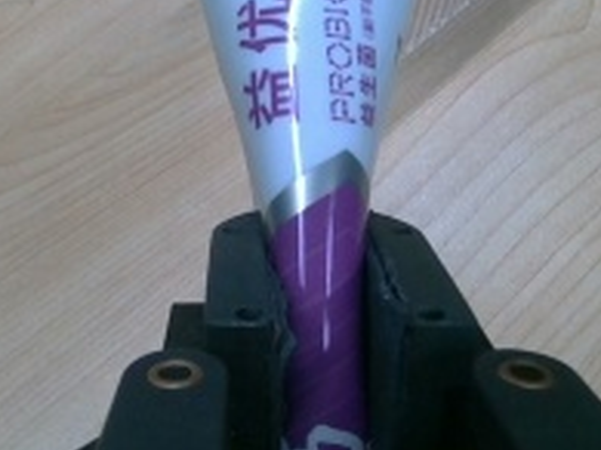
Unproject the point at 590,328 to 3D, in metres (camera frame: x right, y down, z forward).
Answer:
(0.087, 0.031, 0.210)

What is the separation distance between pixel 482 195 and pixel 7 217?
0.522 feet

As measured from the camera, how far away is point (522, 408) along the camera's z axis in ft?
0.225

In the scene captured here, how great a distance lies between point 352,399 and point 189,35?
7.61 inches

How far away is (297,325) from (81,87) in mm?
182

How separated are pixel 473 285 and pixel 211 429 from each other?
16.4cm

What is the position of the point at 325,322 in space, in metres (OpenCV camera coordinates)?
(0.003, 0.013, 0.090)

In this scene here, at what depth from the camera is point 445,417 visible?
0.263ft

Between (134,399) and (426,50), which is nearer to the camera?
(134,399)

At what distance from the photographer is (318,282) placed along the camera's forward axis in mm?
90

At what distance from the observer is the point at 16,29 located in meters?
0.250

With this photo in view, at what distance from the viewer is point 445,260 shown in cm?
21.7

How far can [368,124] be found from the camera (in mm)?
94

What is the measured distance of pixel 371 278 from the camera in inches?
3.61

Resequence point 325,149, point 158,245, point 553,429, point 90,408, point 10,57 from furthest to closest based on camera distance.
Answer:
point 10,57 > point 158,245 > point 90,408 > point 325,149 > point 553,429

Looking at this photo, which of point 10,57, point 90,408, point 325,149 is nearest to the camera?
point 325,149

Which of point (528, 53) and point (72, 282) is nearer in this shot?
point (72, 282)

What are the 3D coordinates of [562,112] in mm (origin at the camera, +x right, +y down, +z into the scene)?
(89, -39, 238)

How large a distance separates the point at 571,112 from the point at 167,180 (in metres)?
0.141

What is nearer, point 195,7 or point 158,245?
point 158,245

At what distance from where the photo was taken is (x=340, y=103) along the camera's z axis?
92 millimetres

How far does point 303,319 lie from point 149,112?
0.165 metres

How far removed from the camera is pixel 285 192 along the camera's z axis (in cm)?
9.1
